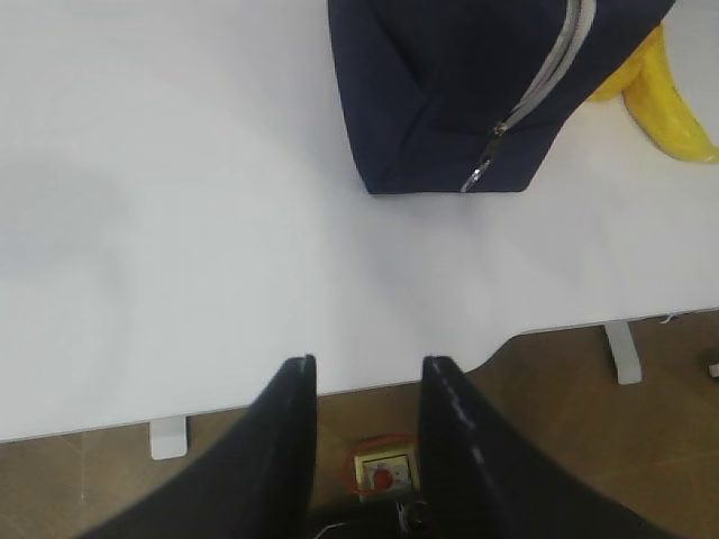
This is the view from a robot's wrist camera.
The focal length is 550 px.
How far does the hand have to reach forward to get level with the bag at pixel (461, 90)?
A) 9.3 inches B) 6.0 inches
A) 9.3 inches
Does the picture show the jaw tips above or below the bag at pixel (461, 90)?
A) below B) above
A) below
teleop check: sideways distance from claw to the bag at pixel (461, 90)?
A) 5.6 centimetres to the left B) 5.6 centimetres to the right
B) 5.6 centimetres to the right
